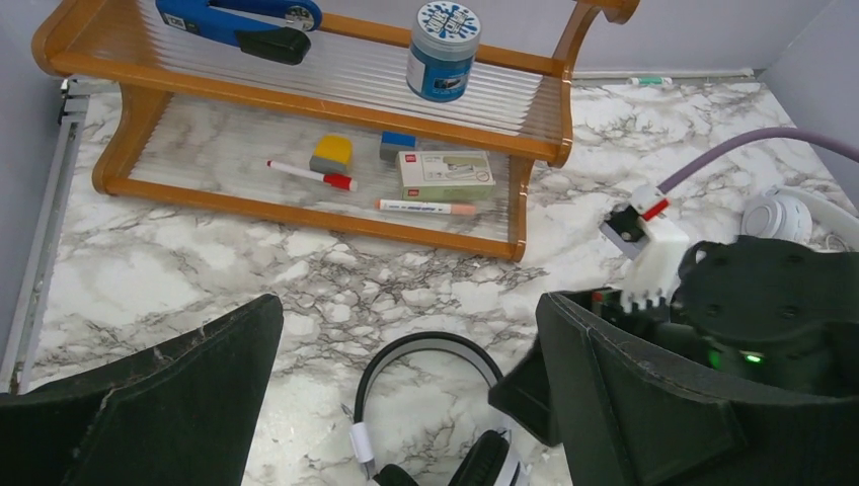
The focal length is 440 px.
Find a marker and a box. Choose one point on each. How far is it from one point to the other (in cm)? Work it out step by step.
Marker: pixel (437, 208), depth: about 53.4 cm
Box: pixel (446, 176), depth: about 52.6 cm
Difference in the image plane: about 3.9 cm
Depth difference = 53.4 - 52.6 = 0.8 cm
Straight-line distance = sqrt(difference in the image plane^2 + depth difference^2) = sqrt(3.9^2 + 0.8^2) = 4.0 cm
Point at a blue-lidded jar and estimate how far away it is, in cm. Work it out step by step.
Position in the image: (446, 32)
Edges: (411, 46), (474, 56)
Apparent size = sqrt((474 - 411)^2 + (56 - 46)^2) = 64 px
Real size: about 5.9 cm
Depth = focal length * real size / apparent size = 440 * 5.9 / 64 = 40.6 cm
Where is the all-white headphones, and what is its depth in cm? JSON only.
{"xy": [779, 212], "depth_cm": 56.6}
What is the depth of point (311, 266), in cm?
50.6
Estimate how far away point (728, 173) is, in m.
0.684
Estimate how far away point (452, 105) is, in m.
0.445
